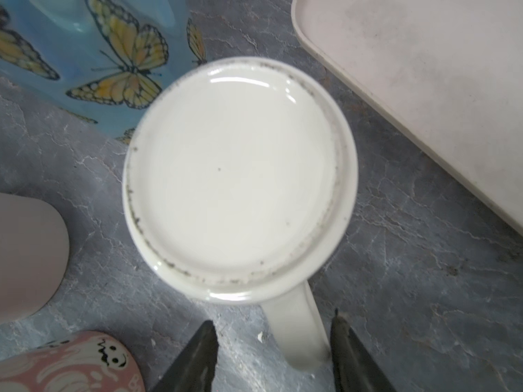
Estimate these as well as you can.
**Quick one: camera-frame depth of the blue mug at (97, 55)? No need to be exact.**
About 87 millimetres.

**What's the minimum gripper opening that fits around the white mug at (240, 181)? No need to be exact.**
roughly 74 millimetres

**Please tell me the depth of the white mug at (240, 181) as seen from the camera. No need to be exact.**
76 millimetres or so.

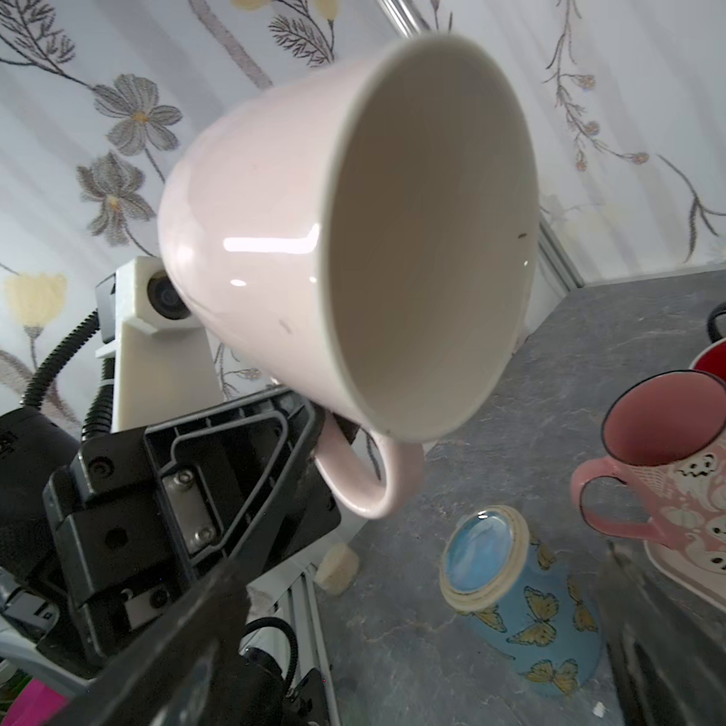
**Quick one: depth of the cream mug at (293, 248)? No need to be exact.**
About 66 millimetres.

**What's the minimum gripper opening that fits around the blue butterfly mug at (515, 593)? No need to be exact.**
roughly 79 millimetres

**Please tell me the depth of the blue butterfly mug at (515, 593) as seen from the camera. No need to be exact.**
286 millimetres or so.

